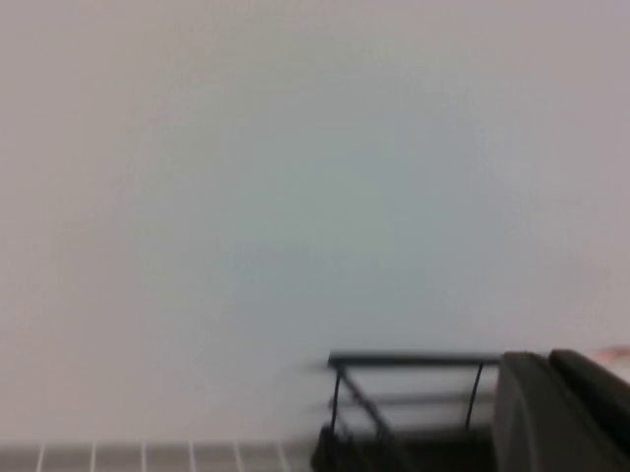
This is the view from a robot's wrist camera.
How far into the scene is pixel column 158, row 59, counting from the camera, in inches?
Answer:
Looks like 19.0 in.
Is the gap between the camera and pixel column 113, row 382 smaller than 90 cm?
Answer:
yes
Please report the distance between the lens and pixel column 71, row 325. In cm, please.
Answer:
I'd estimate 56.1 cm.
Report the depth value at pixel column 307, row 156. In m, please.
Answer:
Maybe 0.551 m.
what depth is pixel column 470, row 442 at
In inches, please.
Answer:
Approximately 27.2 in.
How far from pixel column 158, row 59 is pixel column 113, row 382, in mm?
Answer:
Somewhere around 314 mm.
